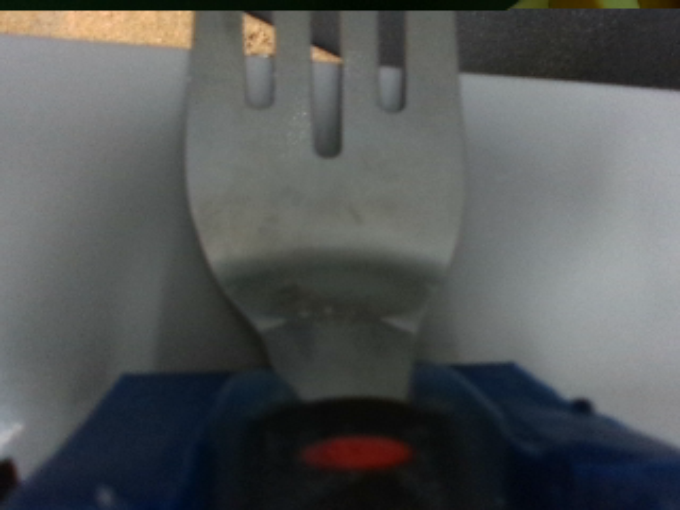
the surface at [642, 338] depth value ... 0.099m
line length the surface at [94, 283] to the surface at [642, 338] ... 0.081m
depth of the surface at [45, 398] ... 0.087m
estimated 3D distance, the surface at [45, 398] to the surface at [562, 245] ... 0.077m
